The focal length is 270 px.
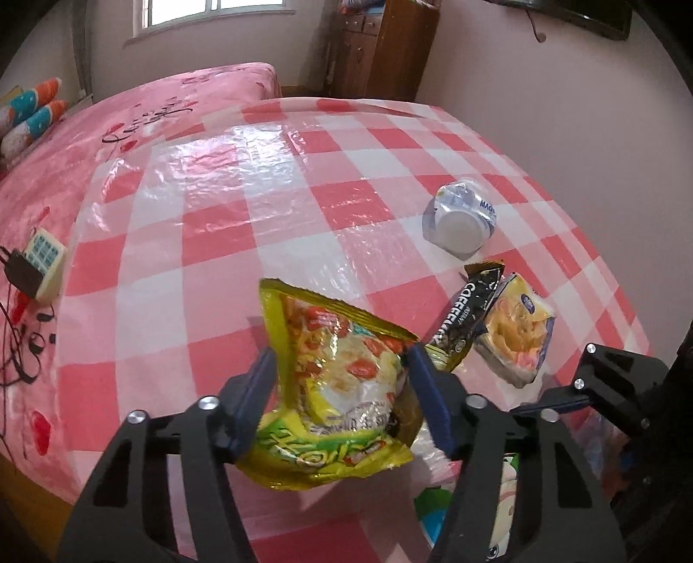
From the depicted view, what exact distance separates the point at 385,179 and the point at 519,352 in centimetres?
19.1

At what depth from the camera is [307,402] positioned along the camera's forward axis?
0.10 metres

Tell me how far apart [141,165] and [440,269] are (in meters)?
0.33

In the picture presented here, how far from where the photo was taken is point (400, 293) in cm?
16.9

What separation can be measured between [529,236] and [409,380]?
9.21 inches

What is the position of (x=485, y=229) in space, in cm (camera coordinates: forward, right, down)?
(18.0, 10.9, -4.1)

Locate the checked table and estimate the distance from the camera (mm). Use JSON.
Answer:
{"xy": [269, 208], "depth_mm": 197}

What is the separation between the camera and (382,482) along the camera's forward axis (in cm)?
10.3

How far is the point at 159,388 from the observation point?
112mm

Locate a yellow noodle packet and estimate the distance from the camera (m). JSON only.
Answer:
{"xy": [334, 390], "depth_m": 0.098}

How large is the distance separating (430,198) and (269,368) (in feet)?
0.69

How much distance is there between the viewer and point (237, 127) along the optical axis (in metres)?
0.28

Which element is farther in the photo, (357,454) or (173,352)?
(173,352)

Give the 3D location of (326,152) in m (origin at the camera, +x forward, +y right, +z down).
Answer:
(0.257, -0.017, -0.138)

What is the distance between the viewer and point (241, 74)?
30.97 inches

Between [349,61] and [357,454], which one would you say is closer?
[357,454]

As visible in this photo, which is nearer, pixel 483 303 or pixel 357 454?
pixel 357 454

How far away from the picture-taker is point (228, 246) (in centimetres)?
17.2

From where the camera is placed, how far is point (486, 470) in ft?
0.15
